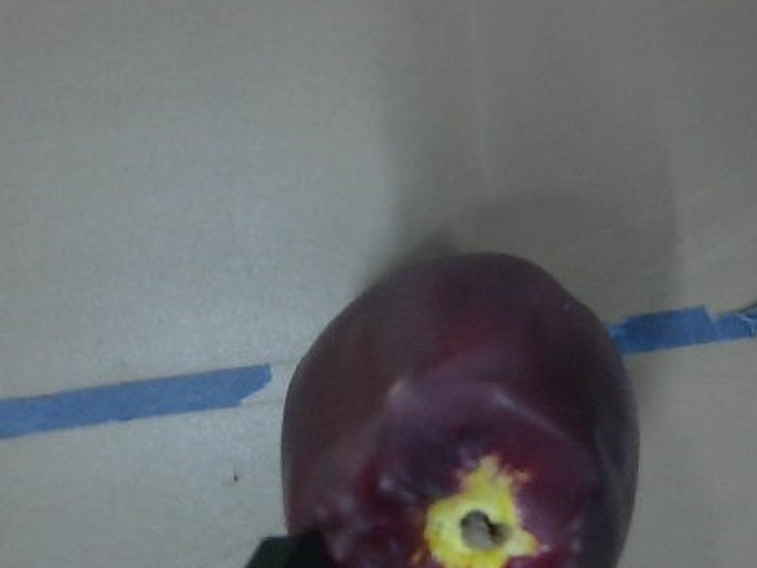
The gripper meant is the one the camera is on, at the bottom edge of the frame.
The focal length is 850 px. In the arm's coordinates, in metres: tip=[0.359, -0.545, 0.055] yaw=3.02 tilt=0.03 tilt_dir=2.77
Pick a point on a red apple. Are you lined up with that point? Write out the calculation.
Red apple: pixel (463, 437)
Spot straight below the gripper: (563, 546)
Error right in the picture ~ -0.017 m
Error up in the picture ~ 0.026 m
Picture right, in the arm's axes = (cos(yaw), sin(yaw)) = (cos(3.02), sin(3.02)) = (-0.993, 0.121)
Picture up, in the arm's axes = (-sin(yaw), cos(yaw)) = (-0.121, -0.993)
Move = error right * picture right + error up * picture up = -0.017 * (-0.993, 0.121) + 0.026 * (-0.121, -0.993) = (0.014, -0.028) m
Goal = tip + move = (0.359, -0.545) + (0.014, -0.028) = (0.373, -0.573) m
Distance to move = sqrt(0.014**2 + (-0.028)**2) = 0.031 m
Lined up (within 0.02 m)? 0.031 >= 0.02, so no
